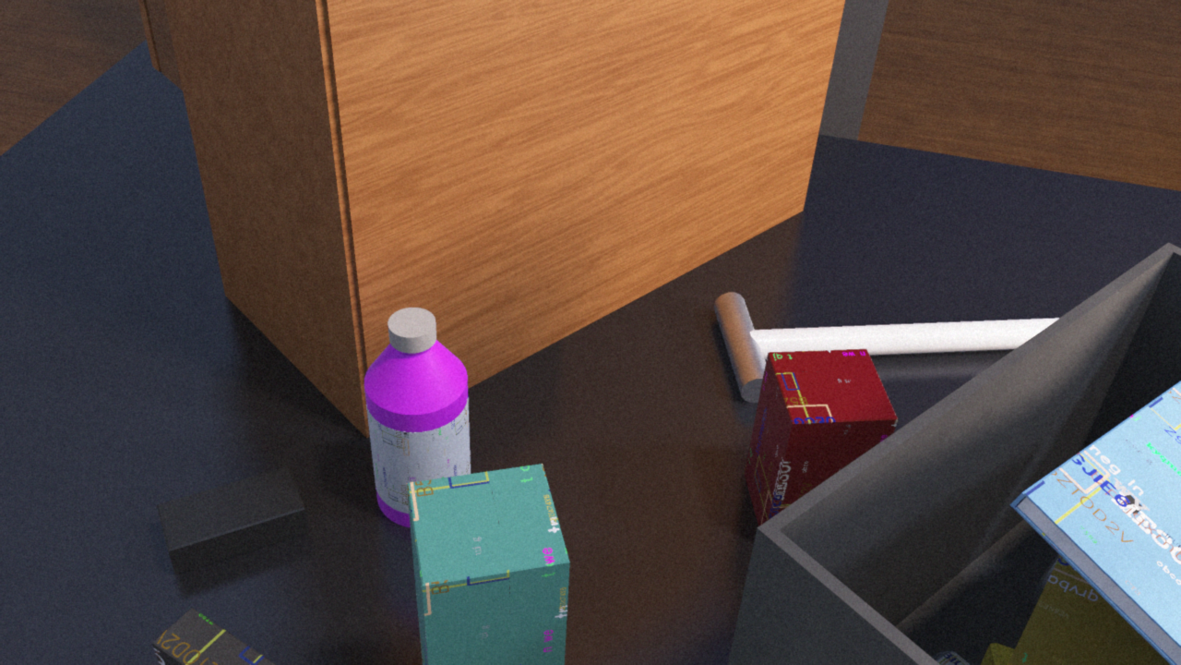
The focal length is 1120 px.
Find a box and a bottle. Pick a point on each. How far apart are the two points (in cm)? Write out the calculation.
Box: pixel (812, 423), depth ≈ 71.5 cm
Bottle: pixel (415, 411), depth ≈ 71.9 cm
Difference in the image plane ≈ 25.3 cm
Depth difference = 71.9 - 71.5 = 0.4 cm
Total distance = √(difference in the image plane² + depth difference²) = √(25.3² + 0.4²) = 25.3 cm
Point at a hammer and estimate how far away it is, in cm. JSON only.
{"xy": [873, 337], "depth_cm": 93.9}
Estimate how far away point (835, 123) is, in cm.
222.4
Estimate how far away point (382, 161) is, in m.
0.720
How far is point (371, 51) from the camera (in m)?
0.670
